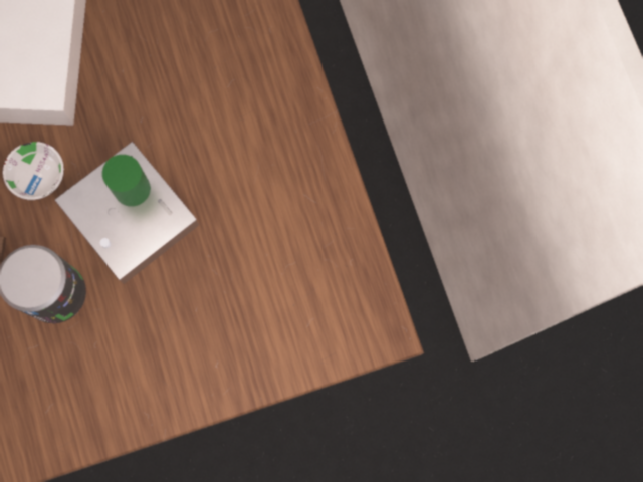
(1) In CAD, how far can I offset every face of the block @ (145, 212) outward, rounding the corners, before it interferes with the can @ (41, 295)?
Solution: 3.2 centimetres
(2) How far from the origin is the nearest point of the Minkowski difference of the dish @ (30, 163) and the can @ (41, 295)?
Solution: 7.8 centimetres
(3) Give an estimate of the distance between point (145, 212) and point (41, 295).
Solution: 16.7 centimetres
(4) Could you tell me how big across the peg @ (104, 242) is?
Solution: 1.1 centimetres
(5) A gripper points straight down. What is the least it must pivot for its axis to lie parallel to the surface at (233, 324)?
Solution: 90 deg
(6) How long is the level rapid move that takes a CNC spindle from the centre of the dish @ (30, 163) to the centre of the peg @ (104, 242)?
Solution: 13.3 centimetres
